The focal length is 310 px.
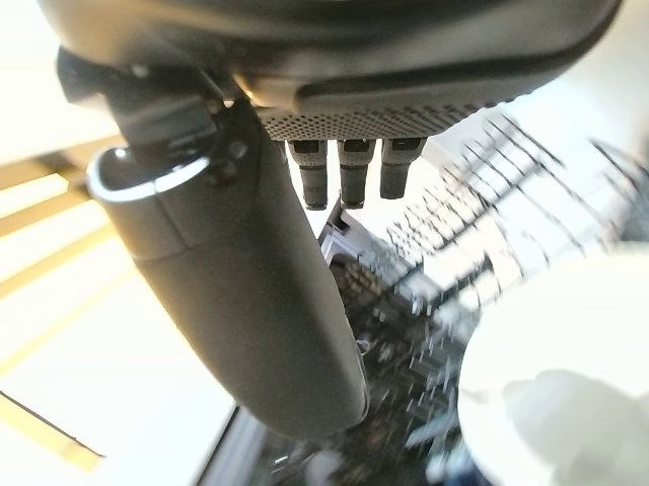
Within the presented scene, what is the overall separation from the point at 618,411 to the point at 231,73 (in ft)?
1.018

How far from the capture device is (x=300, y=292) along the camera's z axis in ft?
0.211

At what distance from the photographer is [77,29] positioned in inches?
1.61

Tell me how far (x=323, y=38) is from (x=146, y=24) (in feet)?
0.078

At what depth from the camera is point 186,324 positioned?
64 mm

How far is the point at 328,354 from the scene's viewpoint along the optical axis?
74mm

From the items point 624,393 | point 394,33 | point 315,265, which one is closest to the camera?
point 394,33

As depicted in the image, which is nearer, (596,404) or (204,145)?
(204,145)

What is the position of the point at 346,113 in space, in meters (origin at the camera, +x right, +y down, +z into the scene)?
(0.005, -0.030, 0.066)

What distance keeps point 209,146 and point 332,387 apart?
0.209 ft

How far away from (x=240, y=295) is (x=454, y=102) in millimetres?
58

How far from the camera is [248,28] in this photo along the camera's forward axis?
41mm

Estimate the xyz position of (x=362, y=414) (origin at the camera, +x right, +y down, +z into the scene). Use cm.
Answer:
(1.2, 5.0, 9.6)

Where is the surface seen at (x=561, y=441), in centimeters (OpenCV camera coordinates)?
(18.0, 14.3, 23.2)

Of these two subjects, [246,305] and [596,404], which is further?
[596,404]

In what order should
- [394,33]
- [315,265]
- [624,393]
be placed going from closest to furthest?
1. [394,33]
2. [315,265]
3. [624,393]

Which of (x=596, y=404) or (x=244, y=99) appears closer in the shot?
(x=244, y=99)

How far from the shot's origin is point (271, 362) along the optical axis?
0.230 ft

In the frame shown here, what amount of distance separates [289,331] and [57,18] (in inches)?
2.44

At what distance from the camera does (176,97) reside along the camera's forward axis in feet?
0.152

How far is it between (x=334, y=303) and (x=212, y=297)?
0.099 ft

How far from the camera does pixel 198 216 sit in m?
0.050

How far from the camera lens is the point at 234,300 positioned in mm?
59
